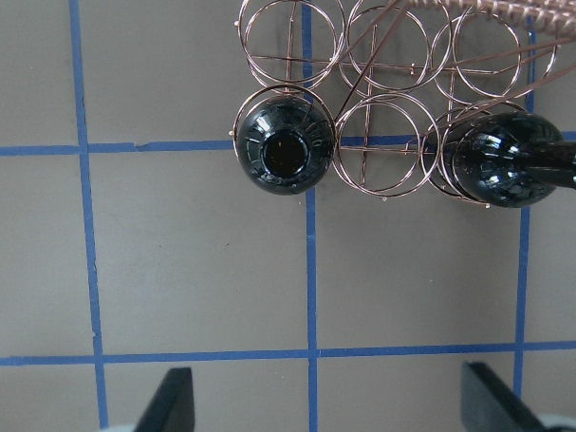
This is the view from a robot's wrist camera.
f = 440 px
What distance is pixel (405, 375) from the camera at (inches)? 20.1 inches
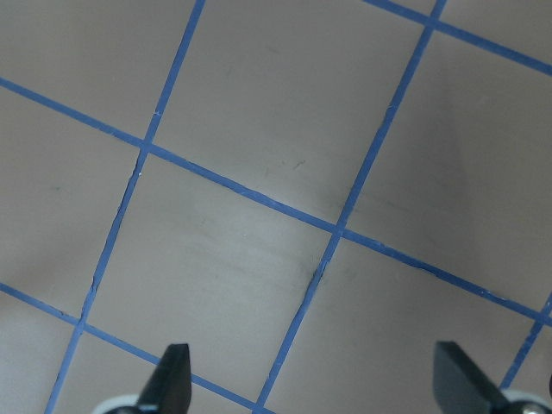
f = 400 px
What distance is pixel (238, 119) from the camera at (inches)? 17.7 inches
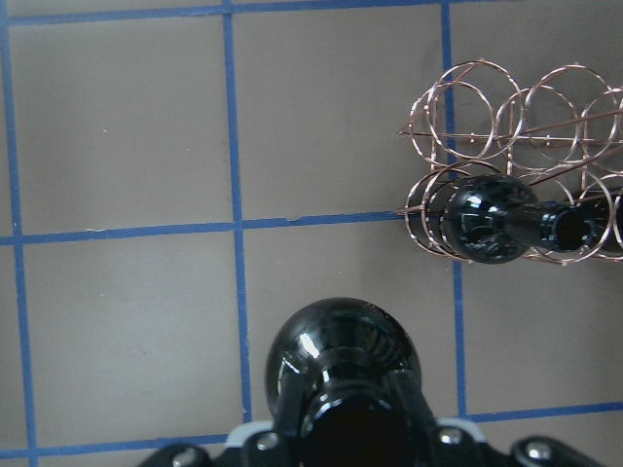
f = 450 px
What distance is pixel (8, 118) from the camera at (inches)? 19.3 inches
